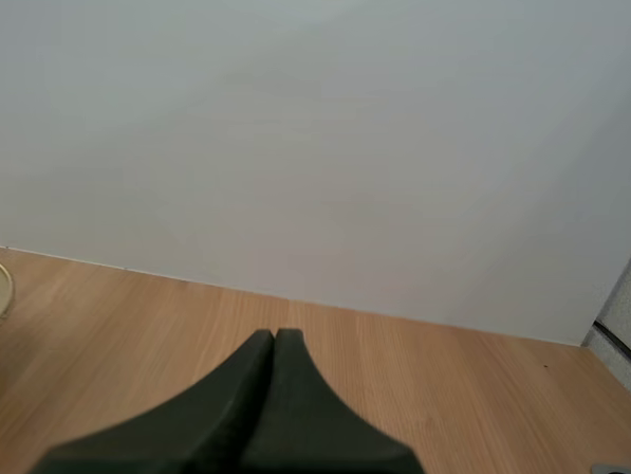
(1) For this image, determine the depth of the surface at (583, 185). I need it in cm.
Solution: 45.6 centimeters
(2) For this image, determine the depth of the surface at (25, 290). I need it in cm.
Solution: 43.0 centimeters
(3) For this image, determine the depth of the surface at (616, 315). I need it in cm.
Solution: 51.6 centimeters
